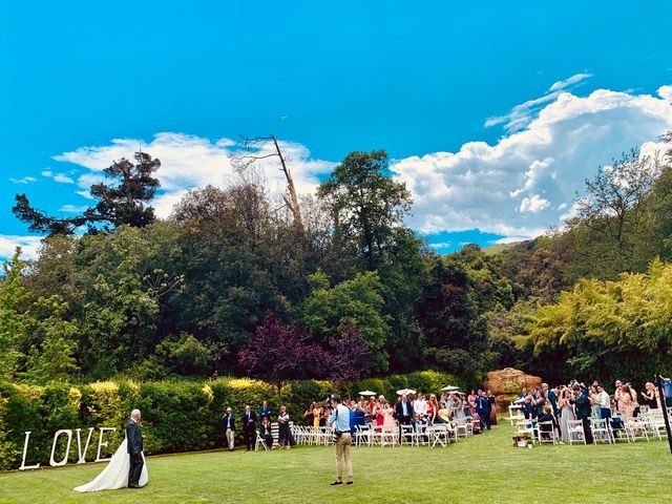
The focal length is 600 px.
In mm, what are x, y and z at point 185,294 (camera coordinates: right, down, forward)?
(-7746, 2186, 30609)

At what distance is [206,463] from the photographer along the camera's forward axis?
16.2 metres

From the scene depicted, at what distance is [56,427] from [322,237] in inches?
837

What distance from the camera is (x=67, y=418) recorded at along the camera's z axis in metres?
18.5

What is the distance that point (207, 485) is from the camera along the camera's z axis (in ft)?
37.3

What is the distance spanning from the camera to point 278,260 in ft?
107

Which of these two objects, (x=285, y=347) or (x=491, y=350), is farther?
(x=491, y=350)

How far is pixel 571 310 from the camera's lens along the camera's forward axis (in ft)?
103

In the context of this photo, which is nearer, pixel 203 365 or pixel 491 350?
pixel 203 365

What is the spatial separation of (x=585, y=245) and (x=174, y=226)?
93.0 ft

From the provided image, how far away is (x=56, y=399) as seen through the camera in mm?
18281

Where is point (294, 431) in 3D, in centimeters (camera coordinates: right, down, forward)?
(-161, 697, 2317)

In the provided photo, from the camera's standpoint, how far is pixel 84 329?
29047 mm

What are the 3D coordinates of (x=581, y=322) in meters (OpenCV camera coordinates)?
(12.68, 3.67, 30.80)

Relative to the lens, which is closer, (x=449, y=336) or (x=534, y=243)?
(x=449, y=336)

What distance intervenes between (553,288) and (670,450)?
38568 mm

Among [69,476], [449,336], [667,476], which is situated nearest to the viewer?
[667,476]

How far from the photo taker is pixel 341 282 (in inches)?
1276

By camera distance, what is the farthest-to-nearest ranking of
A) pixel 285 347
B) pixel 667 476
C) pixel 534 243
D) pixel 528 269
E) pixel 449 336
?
pixel 534 243
pixel 528 269
pixel 449 336
pixel 285 347
pixel 667 476

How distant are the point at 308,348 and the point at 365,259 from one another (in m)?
12.9

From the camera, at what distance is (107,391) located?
782 inches

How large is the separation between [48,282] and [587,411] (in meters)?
27.4

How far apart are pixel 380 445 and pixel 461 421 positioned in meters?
3.33
